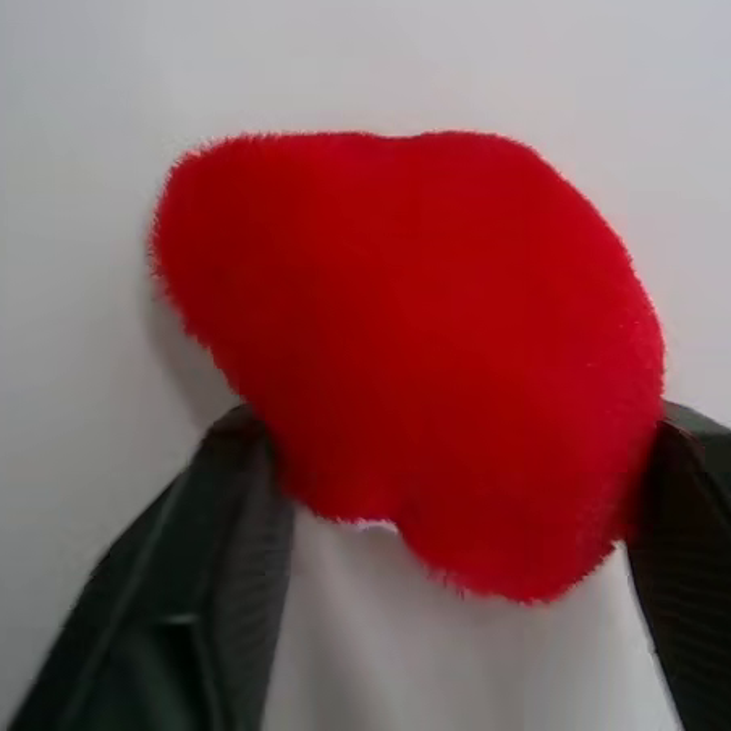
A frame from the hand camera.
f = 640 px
depth at the red plush toy: 7.4 cm
the red plush toy real width: 5.3 cm
